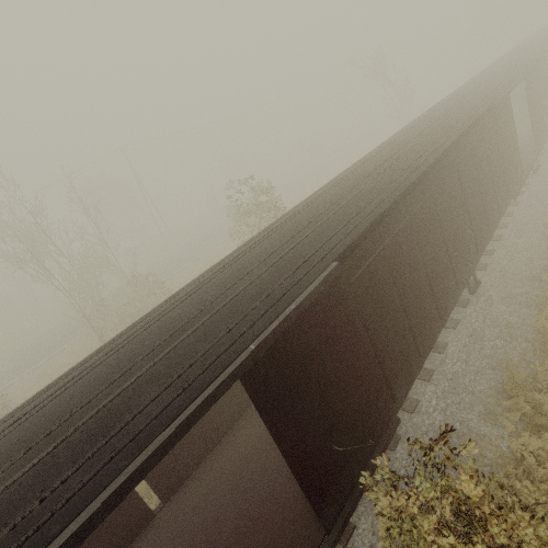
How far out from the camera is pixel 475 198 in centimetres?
1043

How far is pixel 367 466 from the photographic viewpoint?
6.43m

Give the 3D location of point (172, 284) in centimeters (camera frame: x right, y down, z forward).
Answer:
(-766, 70, 2645)

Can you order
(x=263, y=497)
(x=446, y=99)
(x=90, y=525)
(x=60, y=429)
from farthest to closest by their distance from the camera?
(x=446, y=99) > (x=263, y=497) > (x=60, y=429) > (x=90, y=525)

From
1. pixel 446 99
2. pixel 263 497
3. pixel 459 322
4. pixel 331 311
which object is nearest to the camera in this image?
pixel 331 311

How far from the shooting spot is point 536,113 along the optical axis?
631 inches

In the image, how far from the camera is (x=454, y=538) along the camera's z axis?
406cm

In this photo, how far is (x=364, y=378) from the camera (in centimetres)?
641

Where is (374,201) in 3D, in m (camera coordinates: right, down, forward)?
(2.11, -1.56, 7.35)

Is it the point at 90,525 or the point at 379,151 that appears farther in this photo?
the point at 379,151

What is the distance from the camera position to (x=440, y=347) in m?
9.76

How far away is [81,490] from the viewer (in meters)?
3.47

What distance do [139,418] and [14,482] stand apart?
4.38ft

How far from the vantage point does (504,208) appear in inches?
490

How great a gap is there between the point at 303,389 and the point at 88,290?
1764 centimetres

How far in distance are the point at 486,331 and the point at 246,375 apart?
26.8 feet

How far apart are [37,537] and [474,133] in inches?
501

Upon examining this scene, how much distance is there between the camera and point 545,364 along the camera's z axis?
27.8 ft

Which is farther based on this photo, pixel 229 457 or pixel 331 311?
pixel 229 457
